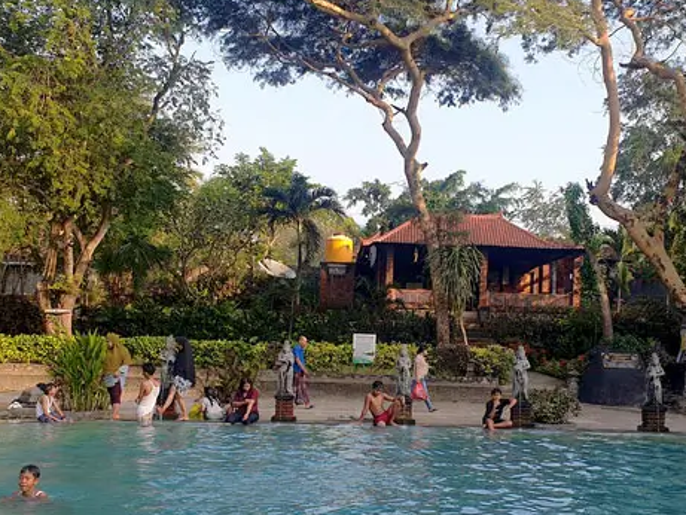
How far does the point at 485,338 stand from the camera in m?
32.1

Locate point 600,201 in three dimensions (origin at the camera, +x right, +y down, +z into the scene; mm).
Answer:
(8510, -1844, 28312)

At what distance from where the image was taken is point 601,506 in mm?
10933

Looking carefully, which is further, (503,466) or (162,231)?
(162,231)

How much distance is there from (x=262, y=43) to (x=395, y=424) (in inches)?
803

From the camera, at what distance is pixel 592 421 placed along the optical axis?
63.4 feet

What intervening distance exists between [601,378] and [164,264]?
16485mm

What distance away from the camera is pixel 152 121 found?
30090 mm

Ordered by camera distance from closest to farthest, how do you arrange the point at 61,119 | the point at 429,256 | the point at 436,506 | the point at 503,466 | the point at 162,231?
1. the point at 436,506
2. the point at 503,466
3. the point at 61,119
4. the point at 429,256
5. the point at 162,231

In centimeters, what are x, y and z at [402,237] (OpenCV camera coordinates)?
(267, -89, 3876)

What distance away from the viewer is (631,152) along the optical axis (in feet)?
153

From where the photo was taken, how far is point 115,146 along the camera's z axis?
26512 millimetres

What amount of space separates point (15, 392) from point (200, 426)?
8057 millimetres

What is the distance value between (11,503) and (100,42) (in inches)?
801

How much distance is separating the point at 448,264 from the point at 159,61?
12.7m

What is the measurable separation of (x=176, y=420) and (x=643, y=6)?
2300 cm

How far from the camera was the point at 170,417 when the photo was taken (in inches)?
720

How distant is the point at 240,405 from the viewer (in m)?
17.7

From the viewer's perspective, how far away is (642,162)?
46.9 metres

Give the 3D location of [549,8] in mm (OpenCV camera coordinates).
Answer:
(6427, -7737, 26754)

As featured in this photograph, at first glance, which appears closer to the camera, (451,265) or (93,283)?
(451,265)

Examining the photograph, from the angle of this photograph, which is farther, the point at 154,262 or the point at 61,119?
the point at 154,262

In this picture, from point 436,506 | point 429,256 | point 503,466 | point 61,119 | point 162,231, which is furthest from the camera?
point 162,231
